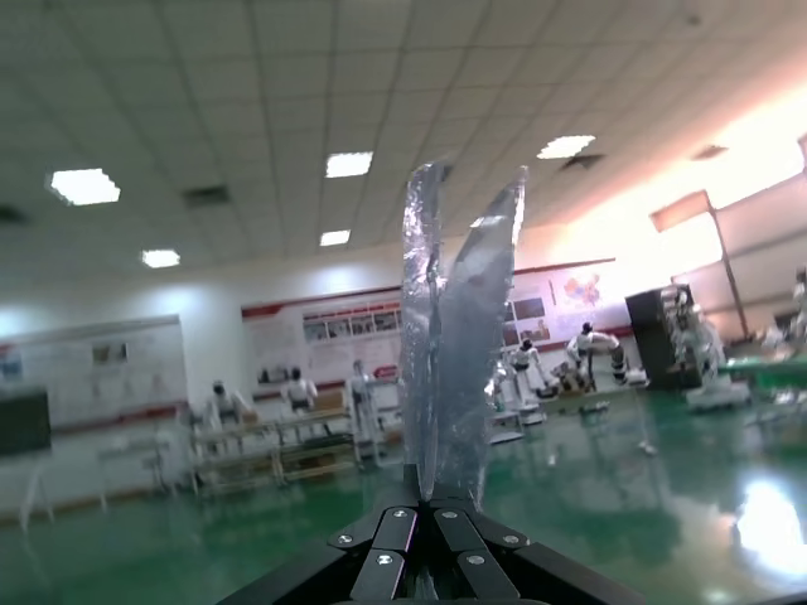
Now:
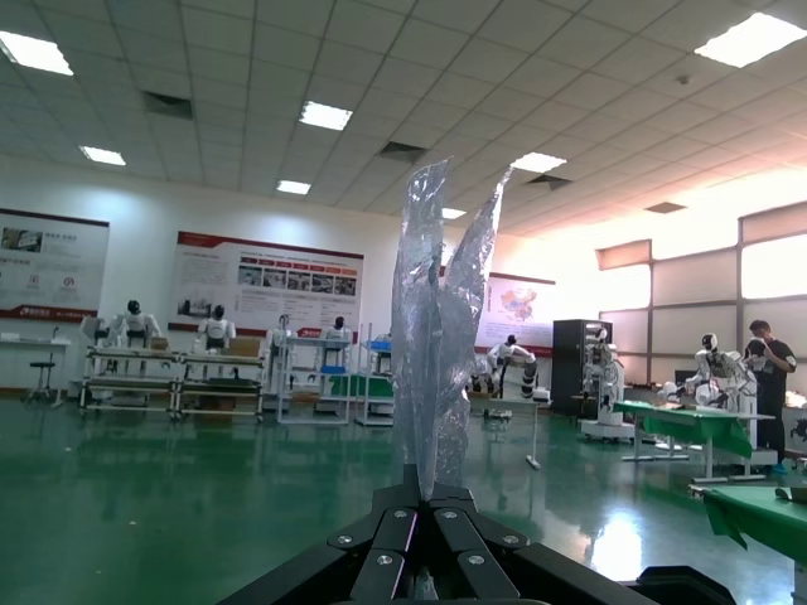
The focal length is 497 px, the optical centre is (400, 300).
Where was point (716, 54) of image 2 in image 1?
out of view
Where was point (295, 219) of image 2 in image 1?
[344, 267]
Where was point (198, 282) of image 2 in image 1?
[270, 351]
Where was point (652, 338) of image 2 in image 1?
[737, 288]
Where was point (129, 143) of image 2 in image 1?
[180, 240]
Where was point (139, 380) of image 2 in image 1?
[240, 456]
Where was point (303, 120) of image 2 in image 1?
[328, 175]
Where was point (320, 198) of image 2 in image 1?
[363, 240]
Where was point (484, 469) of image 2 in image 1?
[596, 466]
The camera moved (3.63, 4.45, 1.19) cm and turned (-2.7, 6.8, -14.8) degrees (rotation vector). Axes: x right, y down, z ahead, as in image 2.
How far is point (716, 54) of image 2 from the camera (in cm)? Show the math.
Match in image 1: out of view, so can't triangulate
Depth ≈ 419.1 cm
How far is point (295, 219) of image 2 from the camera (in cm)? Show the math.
Match in image 1: (344, 267)
Lens distortion: small
Without the rotation = (344, 267) rotated by (2.7, -6.8, 14.8) degrees = (297, 221)
Parallax in x = 297 − 295 = 2 px, too small to triangulate
Depth ≈ 833.9 cm
